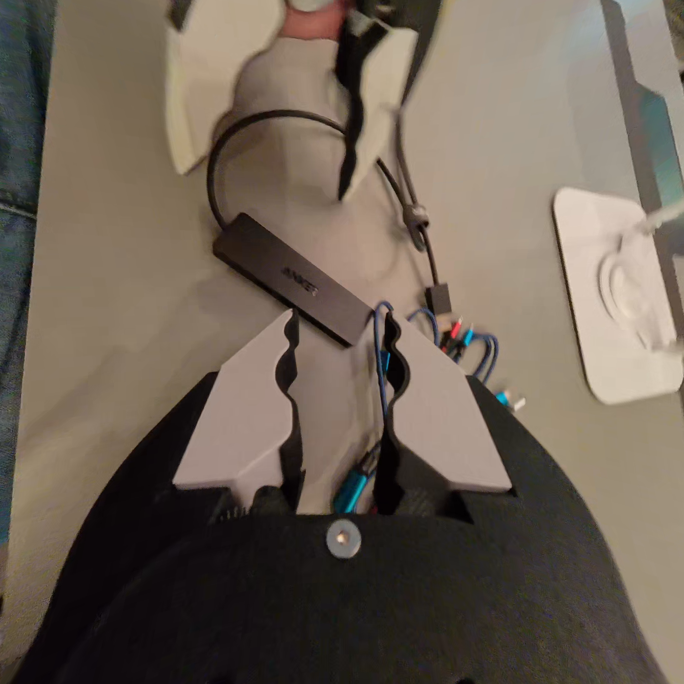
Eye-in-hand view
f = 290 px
**Question:** Is pixel (538, 456) in excess of 0.05 meters from the lens? (Y/N)
**Answer:** Y

**Question:** Find the real distance, not the image one, between pixel (673, 309) and pixel (220, 290). Measure in m.
**Answer:** 0.509 meters

**Question:** please estimate depth for pixel (220, 290)
Measure in m.
**Answer:** 0.178 meters from the camera.

**Question:** Would you say pixel (125, 309) is behind pixel (673, 309), depth-wise, from the camera's view? (Y/N)
**Answer:** N

**Question:** What's the camera's distance to pixel (4, 199) in m?
**Answer:** The depth is 0.178 meters.

